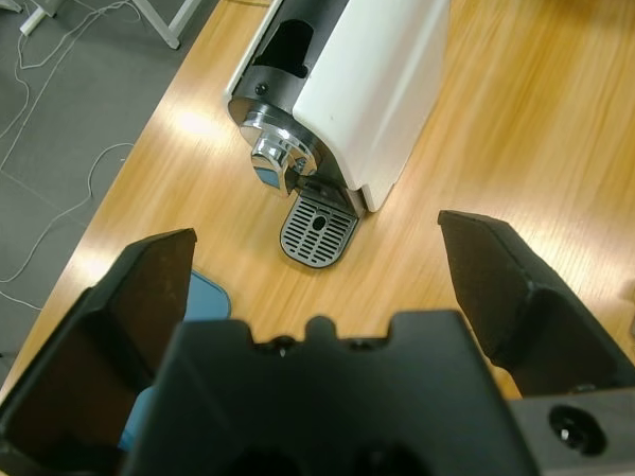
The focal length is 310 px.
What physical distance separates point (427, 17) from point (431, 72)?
0.074m

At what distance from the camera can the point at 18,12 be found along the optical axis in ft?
7.474

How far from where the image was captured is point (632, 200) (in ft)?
1.045

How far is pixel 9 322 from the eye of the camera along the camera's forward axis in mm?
1533

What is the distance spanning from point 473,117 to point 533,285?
37.9 centimetres

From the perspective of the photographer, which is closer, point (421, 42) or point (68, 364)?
point (68, 364)

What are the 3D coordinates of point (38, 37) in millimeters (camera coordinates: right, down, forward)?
(-1871, -1346, 2098)

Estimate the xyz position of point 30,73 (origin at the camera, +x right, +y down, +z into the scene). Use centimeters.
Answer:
(-184.5, -105.6, 201.2)

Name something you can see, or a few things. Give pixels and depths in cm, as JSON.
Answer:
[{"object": "chrome spout", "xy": [281, 156], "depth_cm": 22.5}]

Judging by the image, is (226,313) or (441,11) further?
(226,313)

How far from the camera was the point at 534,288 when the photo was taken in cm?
7.1

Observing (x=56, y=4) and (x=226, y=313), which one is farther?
(x=56, y=4)

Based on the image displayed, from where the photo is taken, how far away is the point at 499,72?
1.288 ft

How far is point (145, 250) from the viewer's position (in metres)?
0.090

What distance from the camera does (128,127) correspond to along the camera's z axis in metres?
1.645

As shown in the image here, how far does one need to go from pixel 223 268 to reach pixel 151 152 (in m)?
0.245

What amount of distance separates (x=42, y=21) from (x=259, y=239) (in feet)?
9.506

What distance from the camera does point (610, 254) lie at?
0.312m
